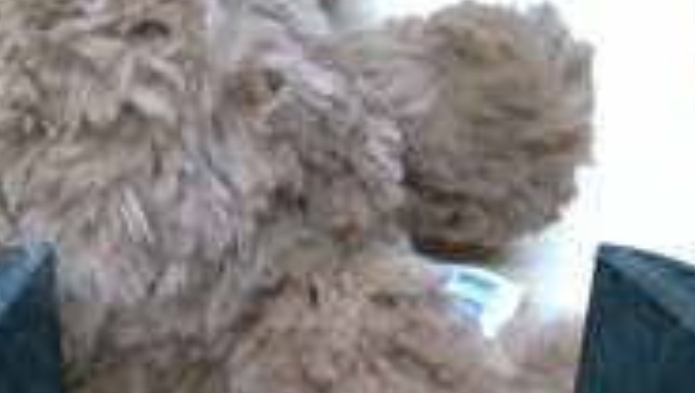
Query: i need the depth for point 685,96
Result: 12.0 in
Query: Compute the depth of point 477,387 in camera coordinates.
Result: 5.2 in
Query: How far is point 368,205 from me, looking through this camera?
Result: 6.7 in
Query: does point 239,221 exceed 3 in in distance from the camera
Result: Yep
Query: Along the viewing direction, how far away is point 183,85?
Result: 5.5 in
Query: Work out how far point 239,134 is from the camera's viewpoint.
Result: 5.7 in
